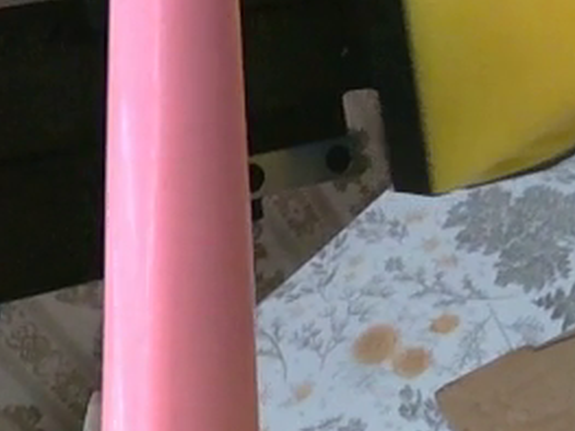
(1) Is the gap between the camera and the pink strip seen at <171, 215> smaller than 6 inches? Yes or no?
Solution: yes
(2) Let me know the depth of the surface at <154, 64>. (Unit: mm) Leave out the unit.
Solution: 63
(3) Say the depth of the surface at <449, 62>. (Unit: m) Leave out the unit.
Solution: 0.147
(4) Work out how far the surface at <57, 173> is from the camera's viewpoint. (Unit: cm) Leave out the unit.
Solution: 14.8
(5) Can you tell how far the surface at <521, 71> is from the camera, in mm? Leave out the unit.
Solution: 132
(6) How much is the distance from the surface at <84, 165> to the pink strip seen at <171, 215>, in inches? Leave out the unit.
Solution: 3.6
